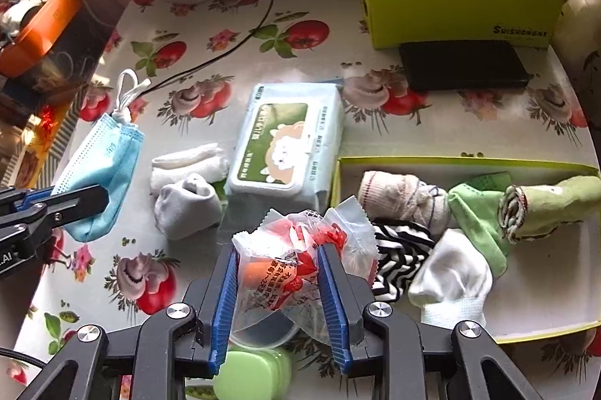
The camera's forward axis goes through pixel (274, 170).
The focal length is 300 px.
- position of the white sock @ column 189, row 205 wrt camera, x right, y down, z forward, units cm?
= (-8.0, 2.9, 27.5)
